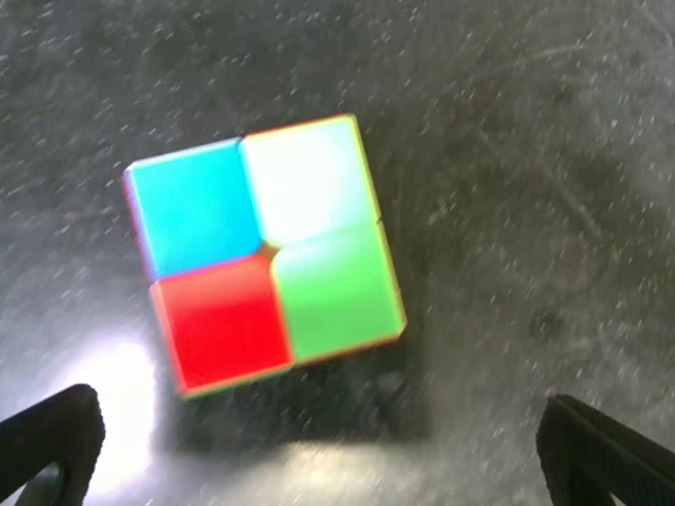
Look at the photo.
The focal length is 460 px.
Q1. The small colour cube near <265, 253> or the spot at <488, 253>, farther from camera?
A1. the spot at <488, 253>

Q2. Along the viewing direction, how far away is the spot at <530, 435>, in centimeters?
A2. ~16 centimeters

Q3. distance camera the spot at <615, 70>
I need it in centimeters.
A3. ~17 centimeters

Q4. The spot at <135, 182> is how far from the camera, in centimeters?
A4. ~10 centimeters

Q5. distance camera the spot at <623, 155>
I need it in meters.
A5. ~0.17 meters

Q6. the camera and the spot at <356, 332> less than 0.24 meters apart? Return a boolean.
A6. true

